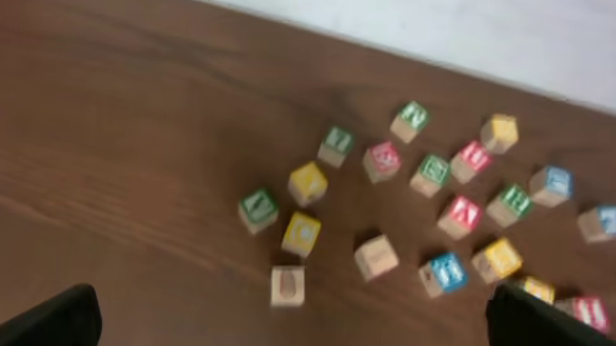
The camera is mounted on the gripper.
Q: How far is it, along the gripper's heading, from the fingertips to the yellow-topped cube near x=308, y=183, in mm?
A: about 305 millimetres
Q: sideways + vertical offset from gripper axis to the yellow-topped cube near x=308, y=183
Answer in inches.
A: right 0.7 inches; down 5.2 inches
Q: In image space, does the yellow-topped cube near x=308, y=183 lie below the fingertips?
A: no
